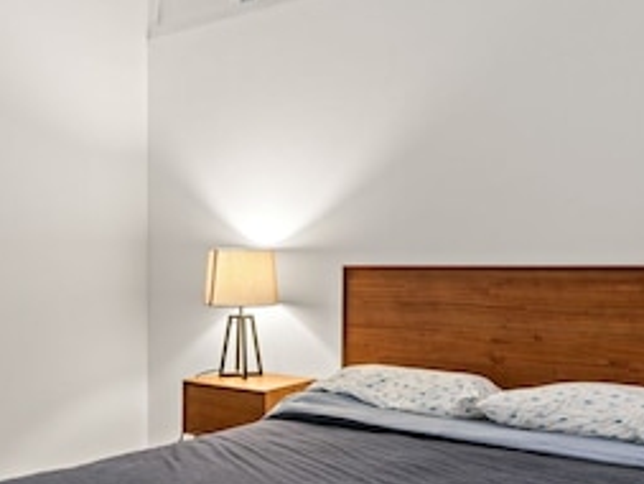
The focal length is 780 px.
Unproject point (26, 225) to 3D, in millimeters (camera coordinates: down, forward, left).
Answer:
(-73, 3400, 1330)

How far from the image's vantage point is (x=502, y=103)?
2.94 m

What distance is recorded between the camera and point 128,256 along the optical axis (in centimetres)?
392

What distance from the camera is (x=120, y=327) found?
153 inches

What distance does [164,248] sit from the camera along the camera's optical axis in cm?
395

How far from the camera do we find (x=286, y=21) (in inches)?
139

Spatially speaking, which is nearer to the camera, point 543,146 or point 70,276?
point 543,146

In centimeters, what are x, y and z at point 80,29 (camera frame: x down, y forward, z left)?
(-102, 369, 118)

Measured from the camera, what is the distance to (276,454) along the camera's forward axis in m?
2.08

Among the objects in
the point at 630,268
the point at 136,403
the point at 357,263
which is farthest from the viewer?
the point at 136,403

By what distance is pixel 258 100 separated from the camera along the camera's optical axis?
142 inches

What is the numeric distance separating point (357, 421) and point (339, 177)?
1235 millimetres

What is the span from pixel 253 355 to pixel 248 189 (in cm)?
78

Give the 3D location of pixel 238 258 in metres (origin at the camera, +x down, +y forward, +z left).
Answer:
(0.07, 3.33, 0.37)

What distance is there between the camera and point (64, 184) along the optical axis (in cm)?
359

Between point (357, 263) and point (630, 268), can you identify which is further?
point (357, 263)

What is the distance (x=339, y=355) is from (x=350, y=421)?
2.77 feet

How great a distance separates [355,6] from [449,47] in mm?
494

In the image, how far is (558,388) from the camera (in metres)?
2.42

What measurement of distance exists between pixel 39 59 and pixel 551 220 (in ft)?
7.64

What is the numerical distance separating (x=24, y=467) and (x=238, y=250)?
1368mm

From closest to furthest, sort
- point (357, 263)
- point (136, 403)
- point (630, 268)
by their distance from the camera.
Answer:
point (630, 268) → point (357, 263) → point (136, 403)

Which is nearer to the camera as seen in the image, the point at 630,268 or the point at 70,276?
the point at 630,268
